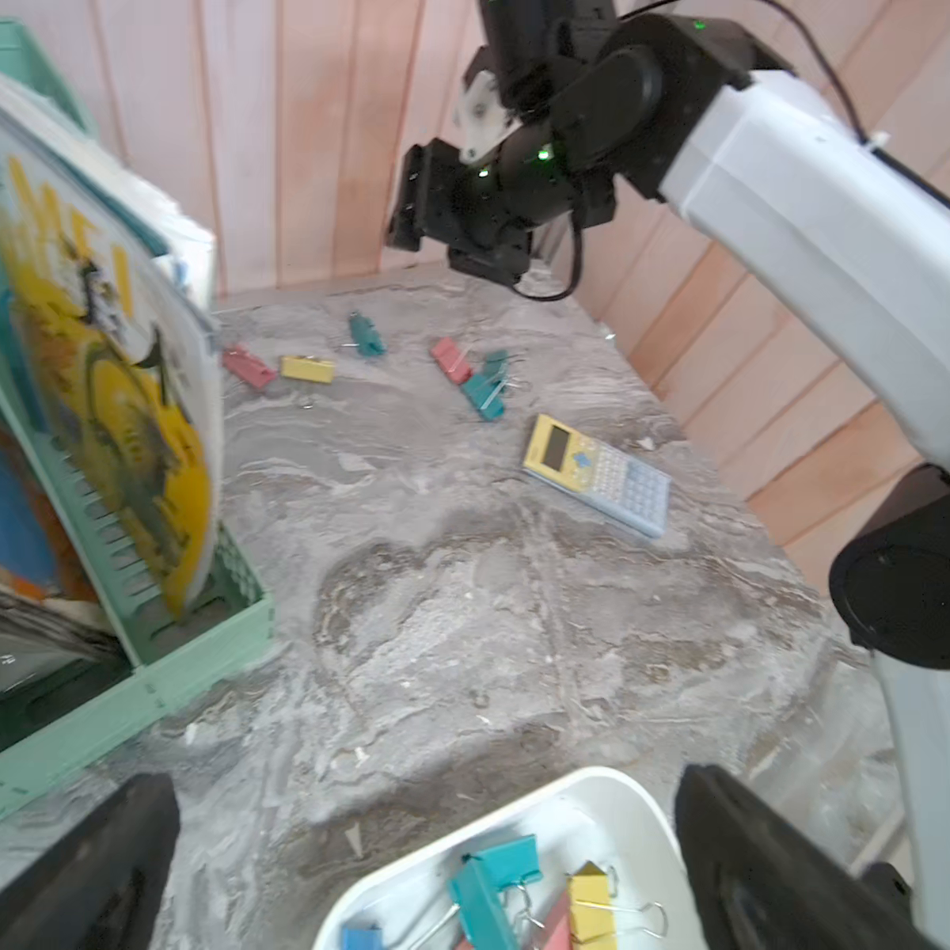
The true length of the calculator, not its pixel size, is 0.161 meters.
